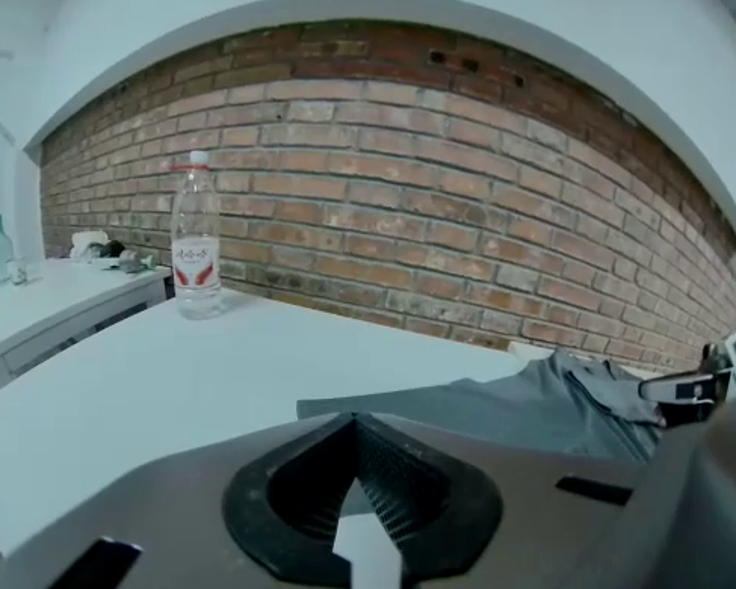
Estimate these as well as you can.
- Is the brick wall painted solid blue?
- No, it's reddish-brown brick.
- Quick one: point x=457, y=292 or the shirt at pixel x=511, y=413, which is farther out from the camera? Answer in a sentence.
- Point x=457, y=292 is more distant.
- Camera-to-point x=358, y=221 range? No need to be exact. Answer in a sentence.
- It's roughly 0.50 meters from the lens.
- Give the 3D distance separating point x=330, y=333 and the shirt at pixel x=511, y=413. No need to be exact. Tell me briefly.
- Looks like 0.34 meters.
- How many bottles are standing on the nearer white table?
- There is one bottle on the nearer table.
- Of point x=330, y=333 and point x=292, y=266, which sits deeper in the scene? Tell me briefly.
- Point x=292, y=266, by depth.
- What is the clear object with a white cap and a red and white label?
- A plastic bottle
